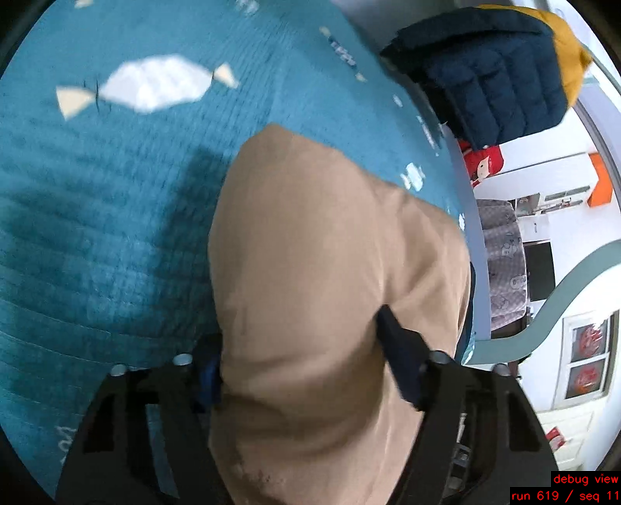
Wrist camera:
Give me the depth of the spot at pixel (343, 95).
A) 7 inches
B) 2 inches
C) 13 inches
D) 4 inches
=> C
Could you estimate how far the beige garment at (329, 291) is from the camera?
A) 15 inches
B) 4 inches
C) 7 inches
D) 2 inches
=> B
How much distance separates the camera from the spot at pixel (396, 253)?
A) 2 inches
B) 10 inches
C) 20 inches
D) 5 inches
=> D
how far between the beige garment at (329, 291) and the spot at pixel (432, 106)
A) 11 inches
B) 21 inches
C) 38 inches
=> C
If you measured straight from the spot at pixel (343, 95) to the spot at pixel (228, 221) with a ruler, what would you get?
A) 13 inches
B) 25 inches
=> A
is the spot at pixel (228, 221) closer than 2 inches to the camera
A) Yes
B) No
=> B
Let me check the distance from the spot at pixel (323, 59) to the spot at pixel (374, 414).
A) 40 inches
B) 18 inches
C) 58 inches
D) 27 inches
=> B
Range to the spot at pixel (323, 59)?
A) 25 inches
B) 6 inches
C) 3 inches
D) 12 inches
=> D
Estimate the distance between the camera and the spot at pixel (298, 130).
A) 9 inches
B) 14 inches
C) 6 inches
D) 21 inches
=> A
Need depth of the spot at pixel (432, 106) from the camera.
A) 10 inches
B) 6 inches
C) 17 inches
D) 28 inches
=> D
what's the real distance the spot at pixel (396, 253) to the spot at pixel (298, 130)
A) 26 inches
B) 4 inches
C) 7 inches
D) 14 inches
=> C
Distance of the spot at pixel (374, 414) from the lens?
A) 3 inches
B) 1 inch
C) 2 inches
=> A
